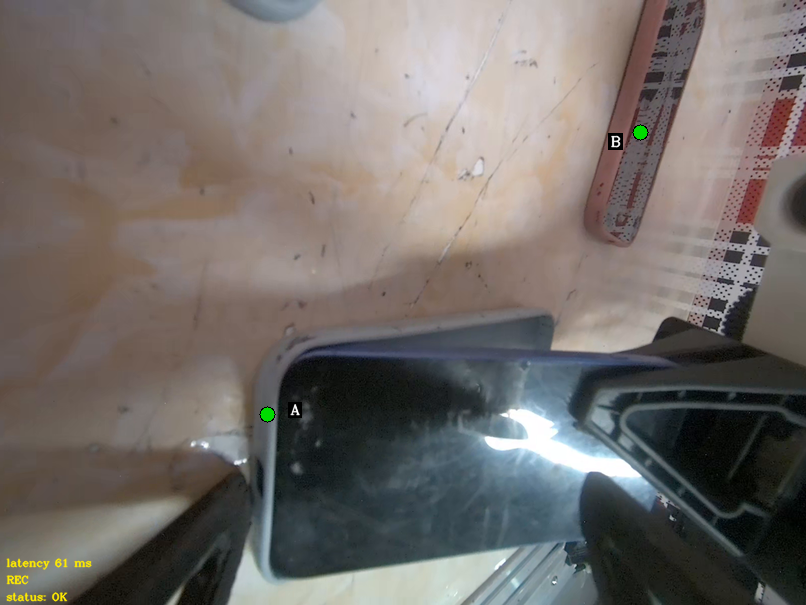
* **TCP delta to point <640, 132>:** Right by 5.3 inches; up by 3.2 inches; forward by 6.2 inches
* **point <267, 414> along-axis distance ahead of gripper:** 0.3 inches
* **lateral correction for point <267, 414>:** Left
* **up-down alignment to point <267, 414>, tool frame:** Up by 0.9 inches
